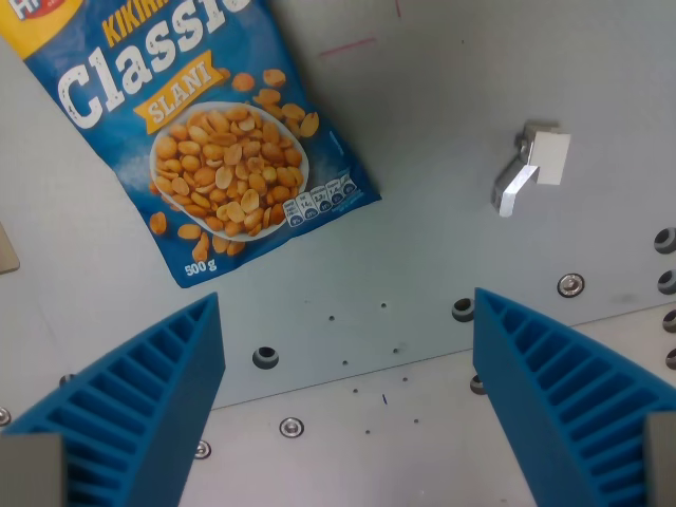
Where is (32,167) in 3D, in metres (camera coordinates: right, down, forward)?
(-0.187, -0.061, 0.393)

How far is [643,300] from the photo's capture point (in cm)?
44.4

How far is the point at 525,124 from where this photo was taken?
1.277 feet

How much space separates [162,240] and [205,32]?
0.434 ft

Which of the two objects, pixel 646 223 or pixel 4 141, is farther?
pixel 646 223

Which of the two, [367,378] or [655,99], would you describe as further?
[367,378]

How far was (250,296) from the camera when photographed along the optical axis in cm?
43.5

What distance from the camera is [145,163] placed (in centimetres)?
37.4

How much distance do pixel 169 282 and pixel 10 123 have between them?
13.4 centimetres

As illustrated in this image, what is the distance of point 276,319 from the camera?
44.4 cm

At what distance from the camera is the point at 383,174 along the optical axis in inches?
15.77

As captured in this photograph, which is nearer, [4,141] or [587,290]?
[4,141]

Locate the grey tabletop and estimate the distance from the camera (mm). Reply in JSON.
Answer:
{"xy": [444, 127], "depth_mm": 389}

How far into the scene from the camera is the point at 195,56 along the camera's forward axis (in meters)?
0.34

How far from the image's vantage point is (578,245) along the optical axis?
42.5cm

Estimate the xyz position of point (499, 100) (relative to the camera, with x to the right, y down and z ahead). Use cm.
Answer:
(9.5, -9.9, 38.3)

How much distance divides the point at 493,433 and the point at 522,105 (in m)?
0.25

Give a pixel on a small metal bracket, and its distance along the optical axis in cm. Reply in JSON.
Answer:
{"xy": [532, 166], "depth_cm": 38.2}

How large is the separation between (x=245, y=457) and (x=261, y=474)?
2.0 centimetres
